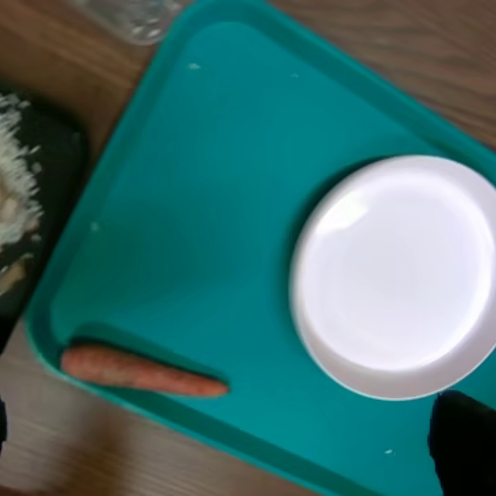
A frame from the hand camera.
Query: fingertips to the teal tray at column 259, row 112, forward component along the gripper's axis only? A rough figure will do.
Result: roughly 10in
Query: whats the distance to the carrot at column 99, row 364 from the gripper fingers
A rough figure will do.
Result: roughly 9in
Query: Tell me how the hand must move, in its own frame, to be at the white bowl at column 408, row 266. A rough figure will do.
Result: 6in to the right, 4in down and 9in forward
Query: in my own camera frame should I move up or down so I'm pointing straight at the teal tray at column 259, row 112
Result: up
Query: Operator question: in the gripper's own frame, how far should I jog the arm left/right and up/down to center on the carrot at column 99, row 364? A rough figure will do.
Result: 3in to the left and 5in down
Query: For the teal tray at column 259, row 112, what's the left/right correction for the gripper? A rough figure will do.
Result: 1in to the right
